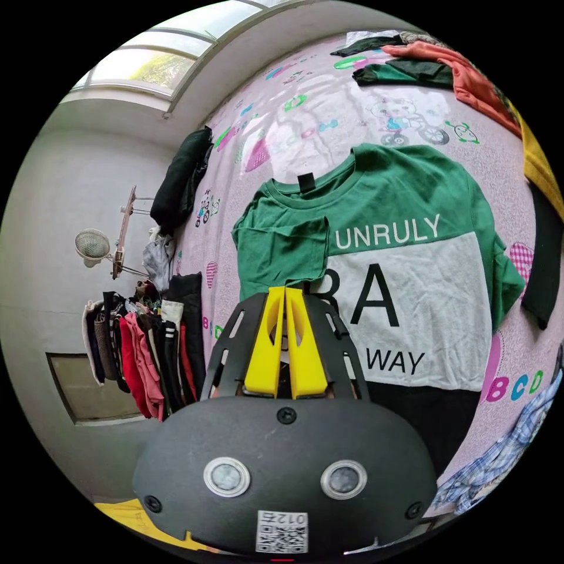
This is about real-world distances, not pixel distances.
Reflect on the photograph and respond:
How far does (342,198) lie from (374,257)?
0.137m

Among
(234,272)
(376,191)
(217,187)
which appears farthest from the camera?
(217,187)

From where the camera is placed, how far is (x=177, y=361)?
591 mm

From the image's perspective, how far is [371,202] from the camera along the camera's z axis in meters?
0.247

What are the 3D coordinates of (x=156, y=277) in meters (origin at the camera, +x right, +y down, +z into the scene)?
(-0.991, -0.081, 1.102)

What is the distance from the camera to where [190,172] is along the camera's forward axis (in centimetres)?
80.2

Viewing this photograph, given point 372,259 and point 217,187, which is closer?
point 372,259

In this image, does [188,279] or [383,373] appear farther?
[188,279]

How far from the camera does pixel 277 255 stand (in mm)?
376

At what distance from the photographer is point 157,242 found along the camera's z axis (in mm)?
1072

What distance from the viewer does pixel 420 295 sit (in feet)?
0.643

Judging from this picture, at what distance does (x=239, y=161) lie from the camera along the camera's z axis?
556mm

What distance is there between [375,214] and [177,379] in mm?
881

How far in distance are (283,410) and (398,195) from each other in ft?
1.080

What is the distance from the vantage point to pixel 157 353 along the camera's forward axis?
21.44 inches

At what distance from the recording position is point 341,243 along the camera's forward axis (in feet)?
0.932

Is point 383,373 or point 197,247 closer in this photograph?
point 383,373

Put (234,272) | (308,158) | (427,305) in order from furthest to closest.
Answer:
1. (234,272)
2. (308,158)
3. (427,305)

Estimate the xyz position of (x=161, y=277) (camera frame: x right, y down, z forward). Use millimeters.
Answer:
(-908, -77, 1065)

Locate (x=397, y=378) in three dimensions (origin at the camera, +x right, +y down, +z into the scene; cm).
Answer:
(19.6, 15.2, 21.0)

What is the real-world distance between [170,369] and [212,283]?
420mm

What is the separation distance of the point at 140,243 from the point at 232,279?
185.9 centimetres

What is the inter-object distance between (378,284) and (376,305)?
34 mm
